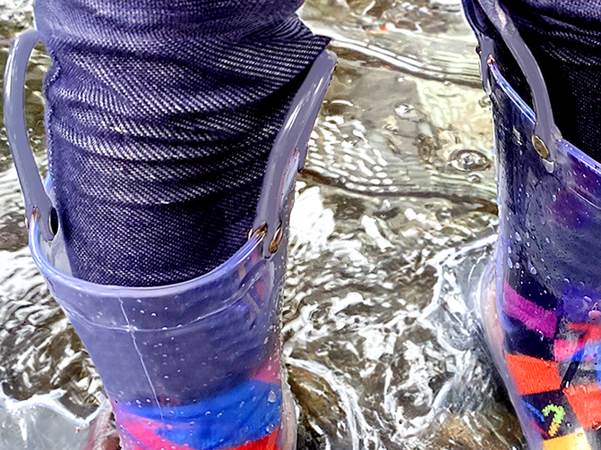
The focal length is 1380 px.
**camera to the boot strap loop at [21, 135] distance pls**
around 466mm

